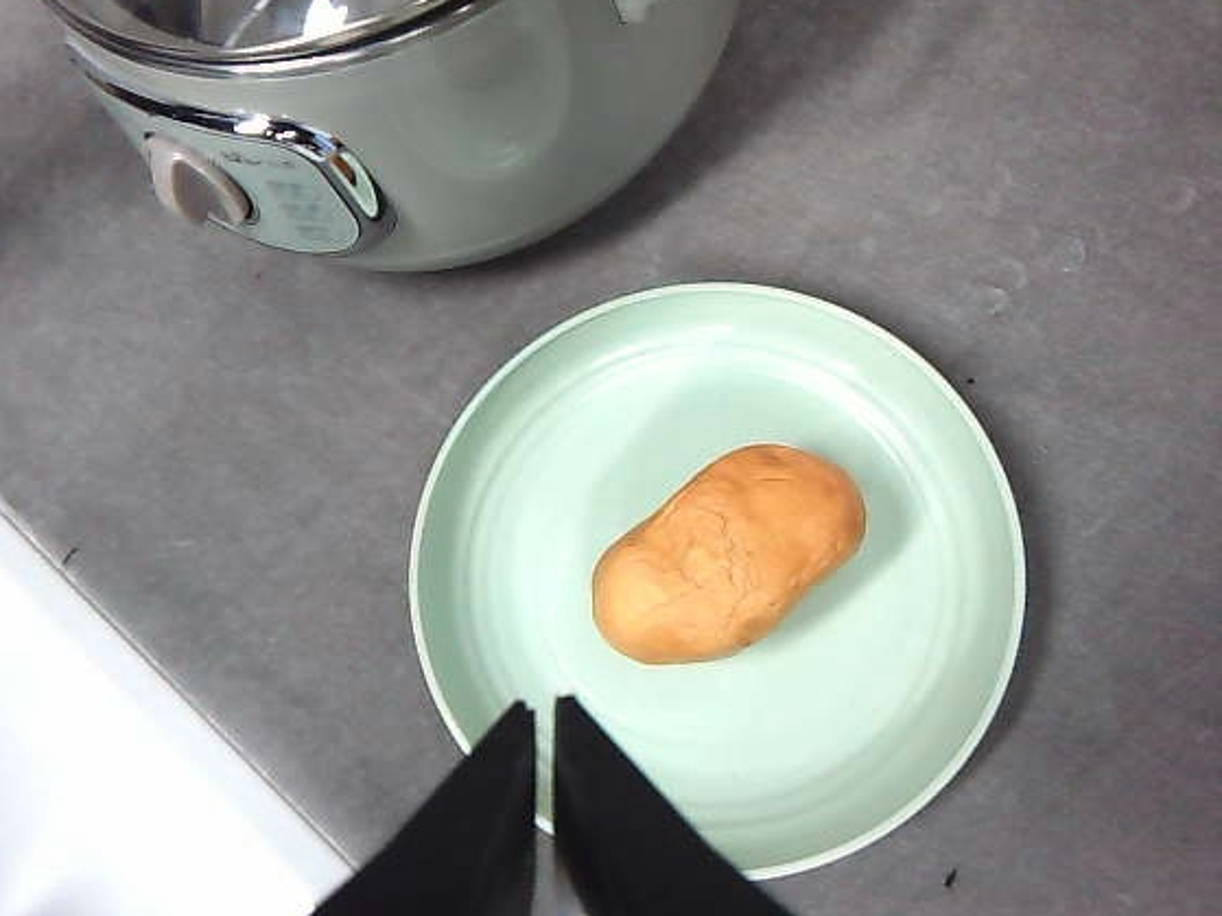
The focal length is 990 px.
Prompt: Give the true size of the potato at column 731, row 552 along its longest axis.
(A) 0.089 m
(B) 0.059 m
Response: (A) 0.089 m

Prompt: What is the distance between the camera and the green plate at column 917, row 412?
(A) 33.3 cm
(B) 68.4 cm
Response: (A) 33.3 cm

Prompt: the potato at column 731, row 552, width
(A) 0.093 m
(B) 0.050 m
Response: (B) 0.050 m

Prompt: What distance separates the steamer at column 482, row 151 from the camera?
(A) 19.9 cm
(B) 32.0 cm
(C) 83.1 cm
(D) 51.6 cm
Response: (B) 32.0 cm

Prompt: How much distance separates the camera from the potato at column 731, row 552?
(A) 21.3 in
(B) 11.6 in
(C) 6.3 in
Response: (B) 11.6 in

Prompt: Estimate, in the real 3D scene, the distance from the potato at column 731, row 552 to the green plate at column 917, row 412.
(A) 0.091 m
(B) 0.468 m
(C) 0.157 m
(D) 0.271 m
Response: (A) 0.091 m

